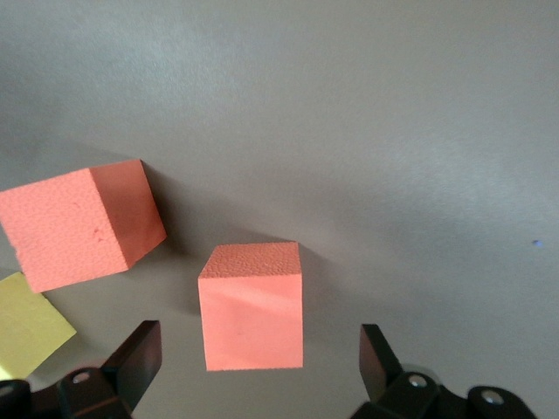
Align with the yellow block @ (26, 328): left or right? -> left
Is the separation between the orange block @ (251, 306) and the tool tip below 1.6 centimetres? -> no
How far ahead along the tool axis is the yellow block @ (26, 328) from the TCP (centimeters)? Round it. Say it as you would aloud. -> seven centimetres
